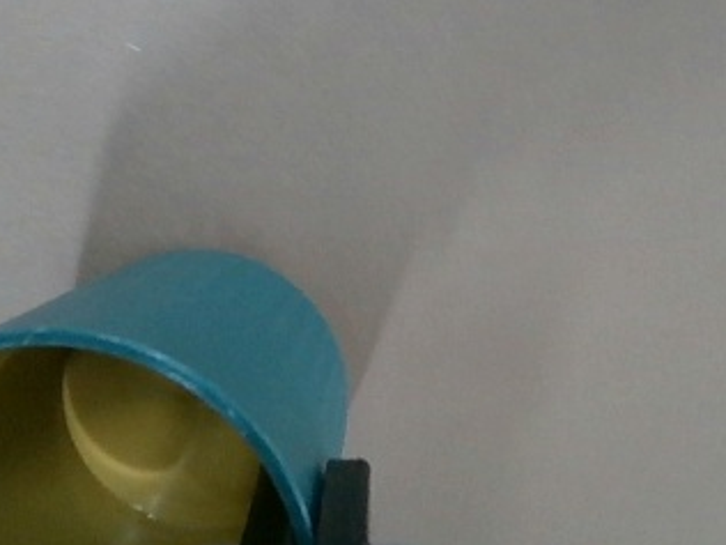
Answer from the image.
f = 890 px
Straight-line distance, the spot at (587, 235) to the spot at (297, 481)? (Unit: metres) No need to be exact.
Estimated: 0.13 m.
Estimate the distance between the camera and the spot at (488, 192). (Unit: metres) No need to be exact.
Roughly 0.23 m.
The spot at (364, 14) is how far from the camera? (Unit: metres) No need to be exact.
0.21 m or so.
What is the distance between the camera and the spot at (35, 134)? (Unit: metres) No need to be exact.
I'd say 0.21 m.
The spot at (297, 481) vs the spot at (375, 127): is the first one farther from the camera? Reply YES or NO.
NO
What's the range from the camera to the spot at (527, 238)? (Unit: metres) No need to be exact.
Roughly 0.23 m from the viewpoint.
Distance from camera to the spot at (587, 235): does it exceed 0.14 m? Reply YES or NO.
YES
